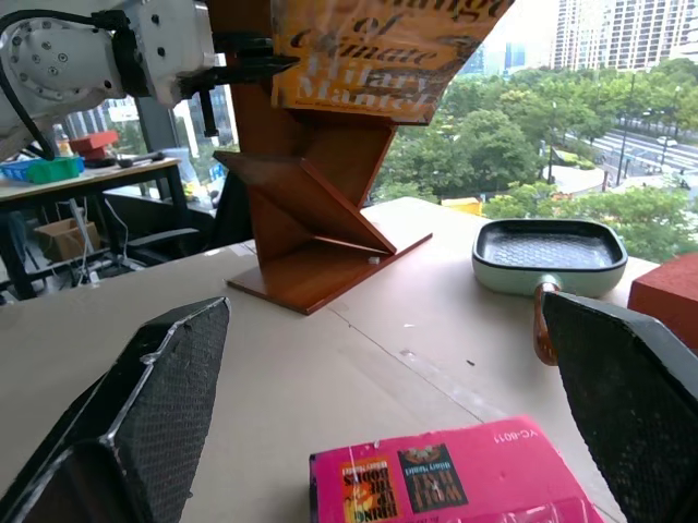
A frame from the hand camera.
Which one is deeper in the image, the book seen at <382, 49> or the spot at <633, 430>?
The book seen at <382, 49>.
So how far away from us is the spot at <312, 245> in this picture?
646 mm.
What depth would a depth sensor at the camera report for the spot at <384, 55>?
378 mm.
